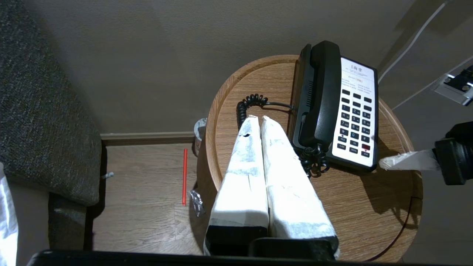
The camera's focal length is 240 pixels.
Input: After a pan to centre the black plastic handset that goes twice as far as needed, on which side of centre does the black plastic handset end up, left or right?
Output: left
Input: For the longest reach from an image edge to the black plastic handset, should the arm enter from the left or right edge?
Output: left
